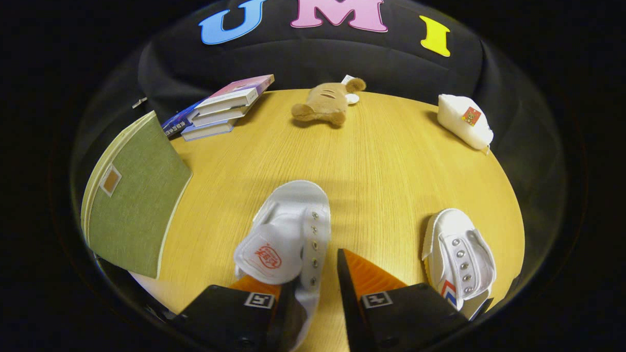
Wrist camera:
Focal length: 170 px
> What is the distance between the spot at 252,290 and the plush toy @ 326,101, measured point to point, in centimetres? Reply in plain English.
The actual distance between the spot at 252,290 and the plush toy @ 326,101 is close to 37.7 cm.
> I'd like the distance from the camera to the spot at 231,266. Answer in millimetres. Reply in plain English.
The range from the camera to the spot at 231,266 is 175 mm.
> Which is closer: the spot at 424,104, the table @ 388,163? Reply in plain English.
Between the spot at 424,104 and the table @ 388,163, the one closer to the camera is the table @ 388,163.
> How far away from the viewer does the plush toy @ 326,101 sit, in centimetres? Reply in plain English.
The camera is separated from the plush toy @ 326,101 by 33.5 cm.
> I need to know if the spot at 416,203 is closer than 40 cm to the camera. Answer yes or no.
yes
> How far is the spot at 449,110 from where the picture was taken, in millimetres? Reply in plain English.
The spot at 449,110 appears at a camera distance of 292 mm.
